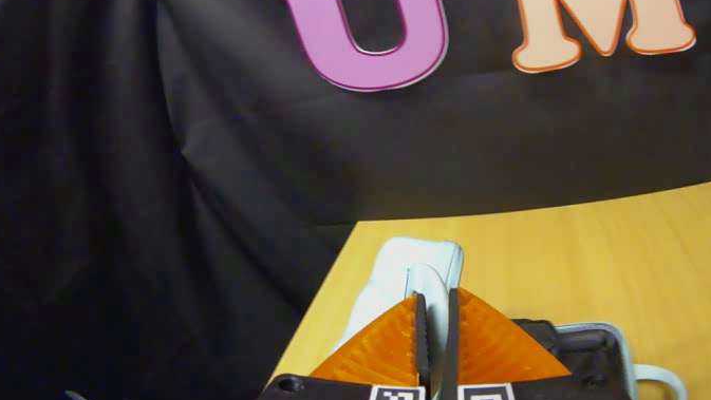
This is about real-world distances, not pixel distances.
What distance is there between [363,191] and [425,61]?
0.349m

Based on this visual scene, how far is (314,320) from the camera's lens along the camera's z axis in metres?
0.591

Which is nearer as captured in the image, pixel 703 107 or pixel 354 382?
pixel 354 382

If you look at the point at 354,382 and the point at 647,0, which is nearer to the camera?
the point at 354,382

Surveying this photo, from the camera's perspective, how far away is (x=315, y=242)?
916mm

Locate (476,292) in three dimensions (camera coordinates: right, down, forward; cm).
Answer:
(18.9, 18.0, 51.5)

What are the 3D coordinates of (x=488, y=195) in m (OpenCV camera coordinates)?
(0.271, -0.006, 0.654)

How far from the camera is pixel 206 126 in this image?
2.519 feet

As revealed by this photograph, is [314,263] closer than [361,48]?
No

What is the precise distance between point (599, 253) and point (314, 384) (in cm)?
56.7

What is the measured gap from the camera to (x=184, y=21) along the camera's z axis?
24.28 inches

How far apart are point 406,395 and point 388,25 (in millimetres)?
569

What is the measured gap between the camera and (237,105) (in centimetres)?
70.5

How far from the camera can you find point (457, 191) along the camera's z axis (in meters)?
0.670

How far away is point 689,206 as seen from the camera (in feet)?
1.365

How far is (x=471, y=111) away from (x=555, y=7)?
0.253 meters

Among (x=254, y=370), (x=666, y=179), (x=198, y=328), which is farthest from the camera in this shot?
(x=254, y=370)

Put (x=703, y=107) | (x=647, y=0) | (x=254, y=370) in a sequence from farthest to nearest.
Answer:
(x=254, y=370)
(x=703, y=107)
(x=647, y=0)

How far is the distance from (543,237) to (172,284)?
877 millimetres

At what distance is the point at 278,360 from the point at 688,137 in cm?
128.4

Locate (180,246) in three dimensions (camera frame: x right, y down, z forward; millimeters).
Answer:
(-467, 151, 800)

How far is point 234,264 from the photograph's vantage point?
914 mm

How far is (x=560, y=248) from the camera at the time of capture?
0.513 m
